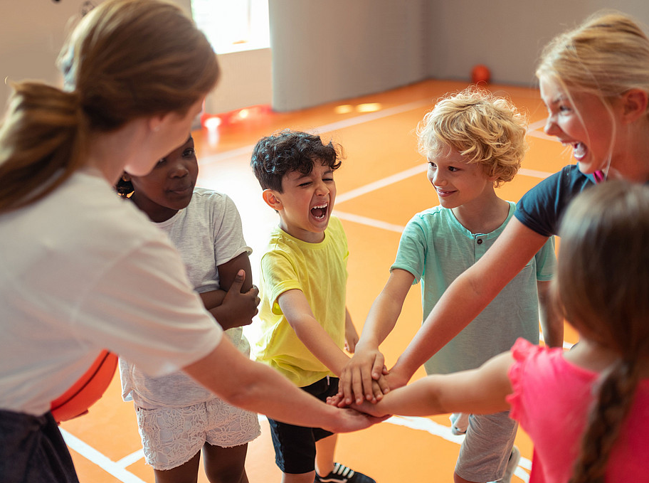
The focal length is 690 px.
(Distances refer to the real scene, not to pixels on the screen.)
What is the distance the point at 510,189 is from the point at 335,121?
3.37 m

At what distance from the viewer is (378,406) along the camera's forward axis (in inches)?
74.3

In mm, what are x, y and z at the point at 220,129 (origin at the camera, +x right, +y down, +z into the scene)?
(-1282, -1383, 8451)

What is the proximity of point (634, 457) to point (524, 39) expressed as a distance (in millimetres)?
10269

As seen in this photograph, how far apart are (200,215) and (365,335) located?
619mm

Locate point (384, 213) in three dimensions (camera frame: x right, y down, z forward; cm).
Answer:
(48, -23, 550)

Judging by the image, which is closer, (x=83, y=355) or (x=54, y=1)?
(x=83, y=355)

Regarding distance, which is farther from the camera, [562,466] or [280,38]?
[280,38]

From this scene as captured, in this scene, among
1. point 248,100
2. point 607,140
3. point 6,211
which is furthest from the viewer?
point 248,100

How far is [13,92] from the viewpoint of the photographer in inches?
50.7

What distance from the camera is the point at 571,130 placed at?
1626 mm

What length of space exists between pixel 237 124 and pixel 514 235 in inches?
281

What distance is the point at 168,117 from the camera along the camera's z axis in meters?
1.29

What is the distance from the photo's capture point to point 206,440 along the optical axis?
208 centimetres

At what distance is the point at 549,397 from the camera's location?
118 cm

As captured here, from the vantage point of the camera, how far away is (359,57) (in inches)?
410

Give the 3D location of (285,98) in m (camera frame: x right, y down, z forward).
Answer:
(-0.54, -1.96, 9.41)

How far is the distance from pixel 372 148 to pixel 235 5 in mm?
2938

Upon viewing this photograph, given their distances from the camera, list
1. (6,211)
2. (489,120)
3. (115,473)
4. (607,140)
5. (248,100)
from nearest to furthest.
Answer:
(6,211)
(607,140)
(489,120)
(115,473)
(248,100)

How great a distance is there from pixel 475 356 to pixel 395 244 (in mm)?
2621

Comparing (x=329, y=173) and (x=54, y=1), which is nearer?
(x=329, y=173)

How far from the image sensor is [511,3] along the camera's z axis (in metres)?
10.5

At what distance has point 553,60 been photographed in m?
1.67
